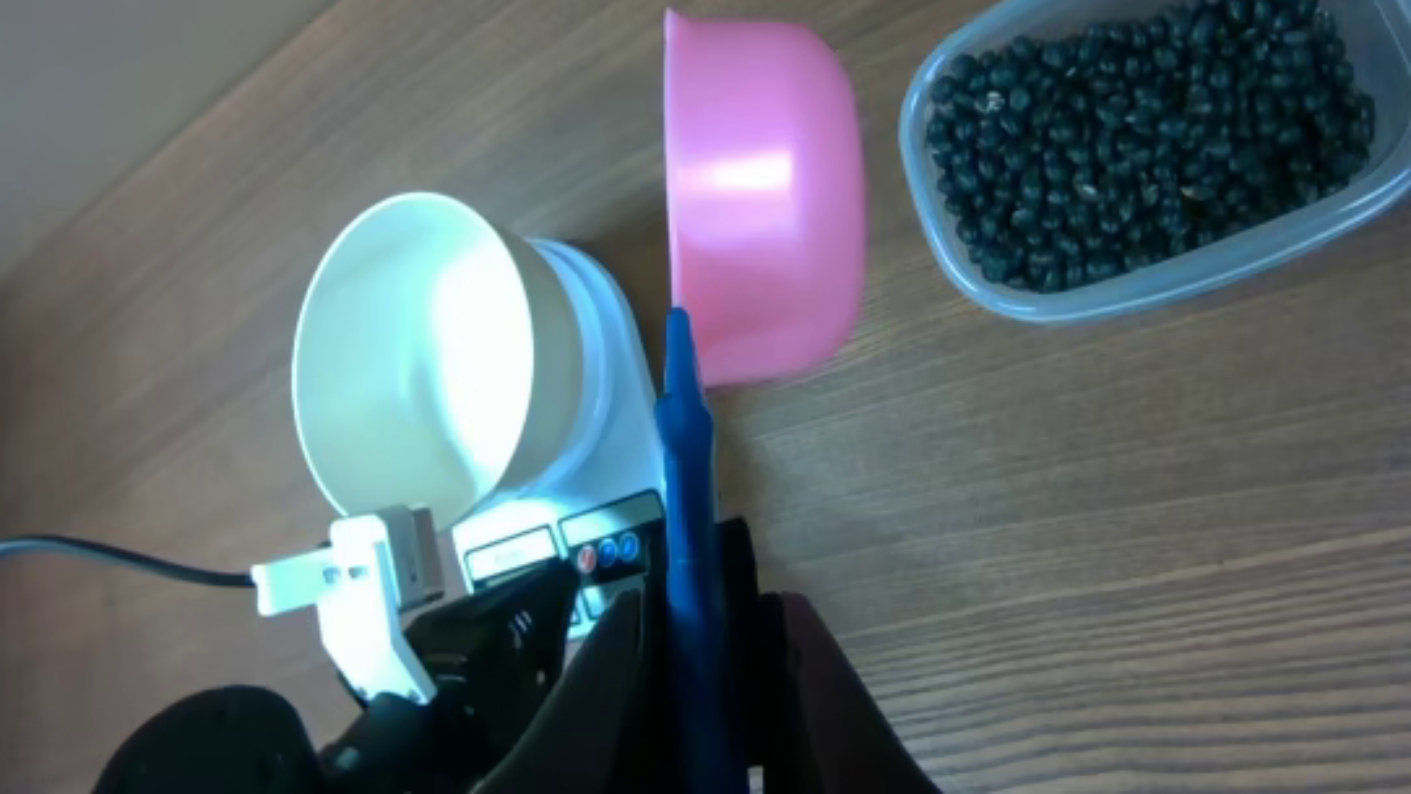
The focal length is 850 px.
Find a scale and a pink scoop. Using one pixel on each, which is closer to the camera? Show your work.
Scale: pixel (587, 516), depth ≈ 44.3 cm
Pink scoop: pixel (761, 105), depth ≈ 13.9 cm
Comparison: 13.9 < 44.3
Closer: pink scoop
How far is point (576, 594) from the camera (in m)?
0.45
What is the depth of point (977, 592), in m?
0.36
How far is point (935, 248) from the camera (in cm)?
31.0
